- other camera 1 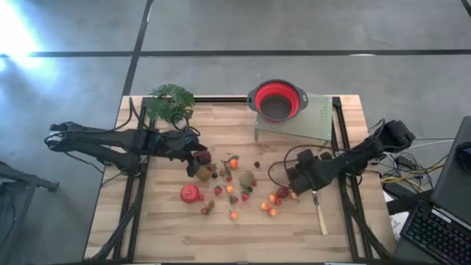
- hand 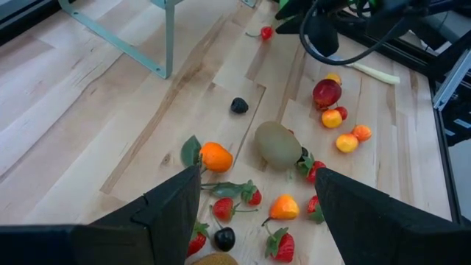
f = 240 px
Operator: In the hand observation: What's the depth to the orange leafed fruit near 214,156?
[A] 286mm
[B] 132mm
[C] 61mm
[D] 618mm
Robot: [A] 286mm
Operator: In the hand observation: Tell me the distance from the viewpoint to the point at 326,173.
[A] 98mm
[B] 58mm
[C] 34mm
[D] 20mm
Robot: [A] 98mm
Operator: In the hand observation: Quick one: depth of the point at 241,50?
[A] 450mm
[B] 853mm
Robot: [A] 450mm
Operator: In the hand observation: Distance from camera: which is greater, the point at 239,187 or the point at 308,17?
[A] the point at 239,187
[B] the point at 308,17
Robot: [B] the point at 308,17
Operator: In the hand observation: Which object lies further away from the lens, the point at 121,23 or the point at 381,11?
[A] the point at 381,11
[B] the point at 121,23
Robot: [B] the point at 121,23
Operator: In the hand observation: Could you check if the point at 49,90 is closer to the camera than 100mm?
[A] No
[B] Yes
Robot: [A] No
